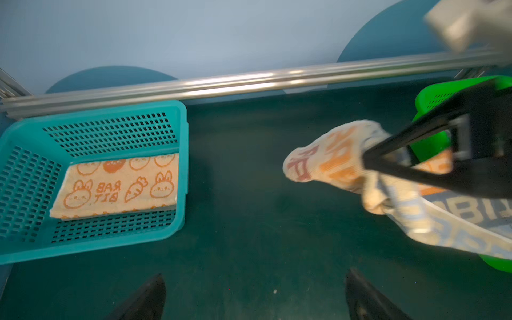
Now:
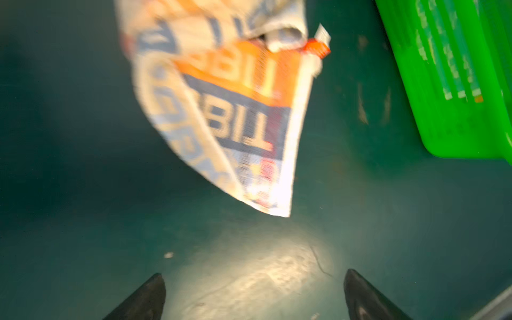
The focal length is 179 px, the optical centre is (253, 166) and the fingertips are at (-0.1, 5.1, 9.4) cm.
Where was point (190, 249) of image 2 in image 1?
[287, 291]
